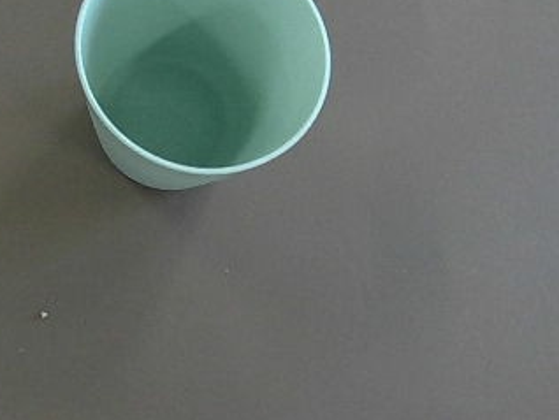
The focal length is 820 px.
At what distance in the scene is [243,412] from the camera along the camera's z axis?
311mm

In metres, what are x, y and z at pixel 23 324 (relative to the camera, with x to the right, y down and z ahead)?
(-0.094, 0.042, 0.294)

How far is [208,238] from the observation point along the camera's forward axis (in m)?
0.32

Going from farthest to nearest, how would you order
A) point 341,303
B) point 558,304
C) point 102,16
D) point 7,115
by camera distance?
point 558,304 > point 341,303 > point 7,115 > point 102,16

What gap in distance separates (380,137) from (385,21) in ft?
0.17

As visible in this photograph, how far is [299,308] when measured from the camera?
1.058ft

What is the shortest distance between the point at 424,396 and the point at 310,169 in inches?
3.95

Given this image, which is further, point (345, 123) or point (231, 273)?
point (345, 123)

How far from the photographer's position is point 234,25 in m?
0.29

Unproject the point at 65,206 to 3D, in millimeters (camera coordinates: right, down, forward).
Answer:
(-81, -1, 304)

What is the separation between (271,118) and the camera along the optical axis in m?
0.29

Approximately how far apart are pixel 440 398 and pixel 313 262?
2.89 inches

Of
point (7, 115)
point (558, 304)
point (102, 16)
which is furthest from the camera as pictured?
point (558, 304)

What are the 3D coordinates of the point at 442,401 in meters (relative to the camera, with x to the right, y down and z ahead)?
(0.064, 0.076, 0.332)

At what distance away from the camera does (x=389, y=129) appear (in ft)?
1.13

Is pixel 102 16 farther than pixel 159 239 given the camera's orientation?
No

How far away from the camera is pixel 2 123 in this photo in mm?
303

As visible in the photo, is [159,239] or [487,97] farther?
[487,97]

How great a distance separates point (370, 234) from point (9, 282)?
0.14 meters

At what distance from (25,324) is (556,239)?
0.22 meters

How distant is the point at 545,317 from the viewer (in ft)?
1.15

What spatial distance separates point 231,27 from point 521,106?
142mm

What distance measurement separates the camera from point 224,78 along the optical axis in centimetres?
31.6
